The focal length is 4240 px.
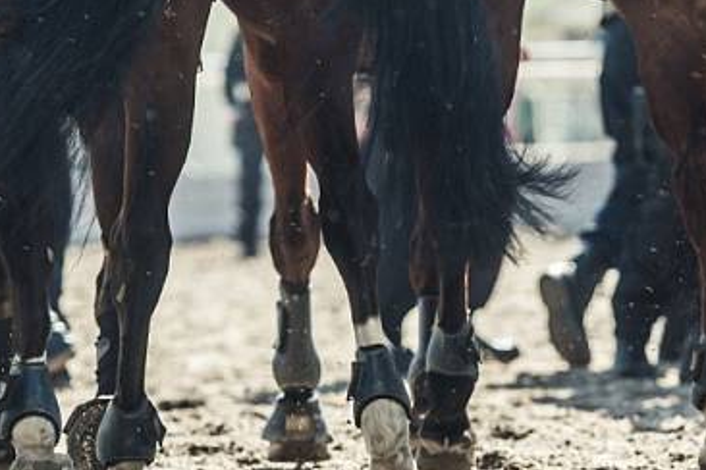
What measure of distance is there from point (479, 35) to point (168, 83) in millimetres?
918

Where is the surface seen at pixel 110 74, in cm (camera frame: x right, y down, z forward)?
(-55, -36, 958)

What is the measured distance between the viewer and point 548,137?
37.7 metres

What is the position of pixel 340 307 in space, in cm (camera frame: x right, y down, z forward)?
(-7, 42, 2453)

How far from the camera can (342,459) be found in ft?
42.8

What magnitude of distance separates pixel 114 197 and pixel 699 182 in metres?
1.50

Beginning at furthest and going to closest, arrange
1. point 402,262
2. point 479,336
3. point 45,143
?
point 479,336
point 402,262
point 45,143

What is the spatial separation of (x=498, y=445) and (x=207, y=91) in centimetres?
2650

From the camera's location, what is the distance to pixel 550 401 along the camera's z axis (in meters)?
16.4

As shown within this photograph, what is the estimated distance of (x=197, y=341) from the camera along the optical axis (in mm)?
21158

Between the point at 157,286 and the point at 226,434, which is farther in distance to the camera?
the point at 226,434

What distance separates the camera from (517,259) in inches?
432

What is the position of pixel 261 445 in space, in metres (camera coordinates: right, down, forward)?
(-0.30, 0.69, 13.84)

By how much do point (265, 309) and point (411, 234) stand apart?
13.5 meters

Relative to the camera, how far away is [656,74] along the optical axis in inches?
428

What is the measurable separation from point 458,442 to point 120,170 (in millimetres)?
1238

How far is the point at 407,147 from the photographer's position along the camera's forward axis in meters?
10.5

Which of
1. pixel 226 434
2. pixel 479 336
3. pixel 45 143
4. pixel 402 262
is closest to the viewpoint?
pixel 45 143

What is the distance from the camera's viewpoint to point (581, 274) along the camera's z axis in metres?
17.8

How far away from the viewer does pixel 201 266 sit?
1224 inches

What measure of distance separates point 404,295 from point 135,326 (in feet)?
8.41

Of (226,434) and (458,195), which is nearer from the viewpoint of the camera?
(458,195)

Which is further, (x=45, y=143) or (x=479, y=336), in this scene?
(x=479, y=336)
